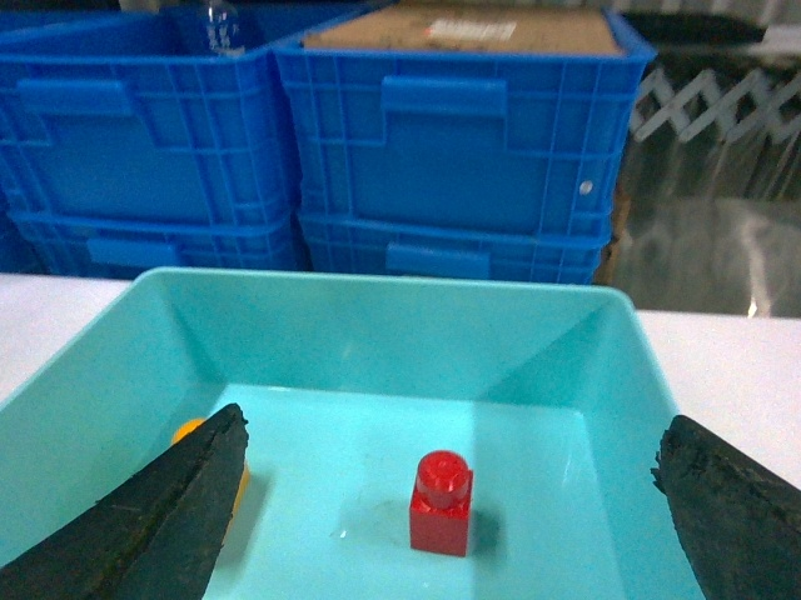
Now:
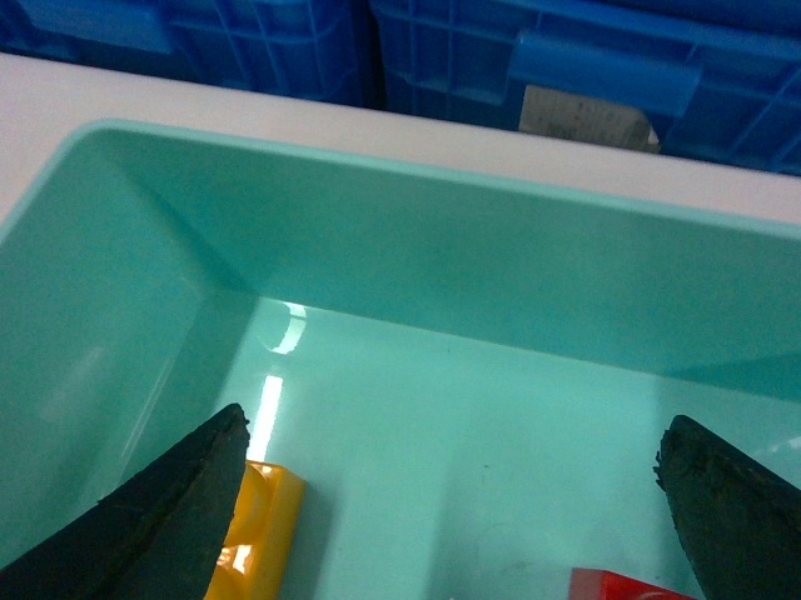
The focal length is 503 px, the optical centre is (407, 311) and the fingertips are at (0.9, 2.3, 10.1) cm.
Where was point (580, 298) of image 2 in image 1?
[426, 350]
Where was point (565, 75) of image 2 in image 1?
[416, 263]
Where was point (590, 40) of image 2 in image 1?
[427, 245]
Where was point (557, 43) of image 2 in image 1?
[409, 247]
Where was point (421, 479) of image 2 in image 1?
[325, 466]
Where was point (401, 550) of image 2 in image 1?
[310, 503]
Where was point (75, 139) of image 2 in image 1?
[142, 277]
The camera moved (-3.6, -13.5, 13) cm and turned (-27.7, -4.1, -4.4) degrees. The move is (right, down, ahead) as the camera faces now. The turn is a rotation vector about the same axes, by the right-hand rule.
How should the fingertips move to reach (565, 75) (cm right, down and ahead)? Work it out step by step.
Same point in image 1: (416, 263)
Lens distortion: small
With the camera's turn undone = (416, 263) rotated by (27.7, 4.1, 4.4) degrees = (473, -16)
Disparity in x = 473 - 565 = -92 px
Pixels from centre = 473 - 407 = 66 px
Depth = (focal length * move right - pixels from centre * move ahead) / disparity = (503 * (-3.6) - 66 * 13) / (-92) = (-1810.8 - 858) / (-92) = -2668.8 / (-92) = 29.0 cm
Right of the camera ≈ 9.2 cm
Down from the camera ≈ -13.8 cm
Offset = (right, down, depth) - fingertips = (9.2, -13.8, 29.0) - (0.9, 2.3, 10.1) = (8.3, -16.1, 18.9) cm
Is that point where the fingertips would close? no
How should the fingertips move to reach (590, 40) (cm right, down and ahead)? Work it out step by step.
Same point in image 1: (427, 245)
Lens distortion: small
With the camera's turn undone = (427, 245) rotated by (27.7, 4.1, 4.4) degrees = (489, -41)
Disparity in x = 489 - 590 = -101 px
Pixels from centre = 489 - 407 = 82 px
Depth = (focal length * move right - pixels from centre * move ahead) / disparity = (503 * (-3.6) - 82 * 13) / (-101) = (-1810.8 - 1066) / (-101) = -2876.8 / (-101) = 28.5 cm
Right of the camera ≈ 10.5 cm
Down from the camera ≈ -15.6 cm
Offset = (right, down, depth) - fingertips = (10.5, -15.6, 28.5) - (0.9, 2.3, 10.1) = (9.6, -17.9, 18.4) cm
Is that point where the fingertips would close? no
